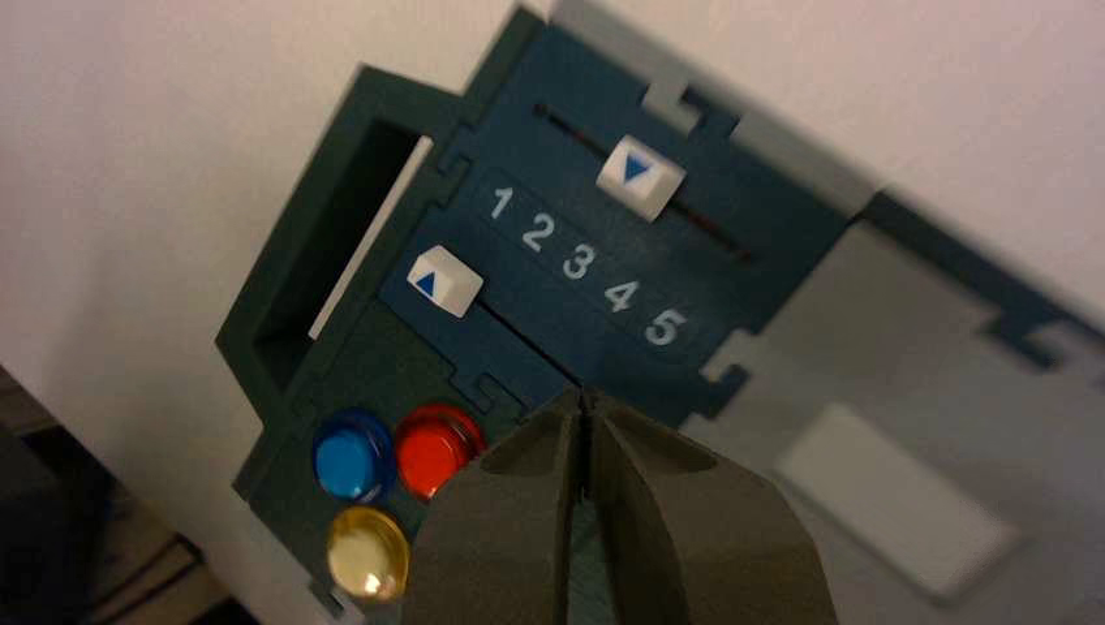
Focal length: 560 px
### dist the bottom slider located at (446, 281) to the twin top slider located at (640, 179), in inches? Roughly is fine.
2in.

